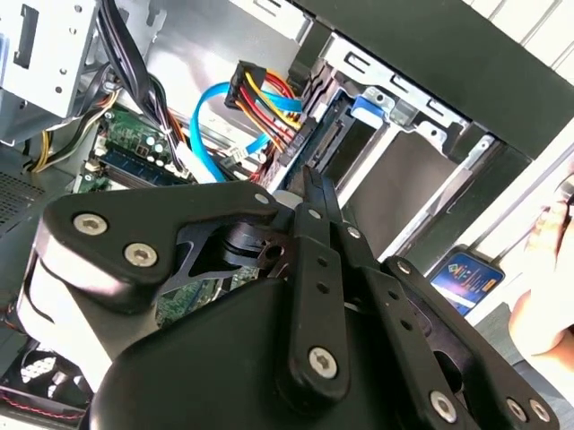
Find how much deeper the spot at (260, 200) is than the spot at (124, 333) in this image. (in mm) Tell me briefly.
Something like 51 millimetres.
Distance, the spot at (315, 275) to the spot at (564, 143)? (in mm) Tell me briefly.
roughly 397 millimetres
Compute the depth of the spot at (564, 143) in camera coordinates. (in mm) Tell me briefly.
The camera is 357 millimetres from the spot at (564, 143).
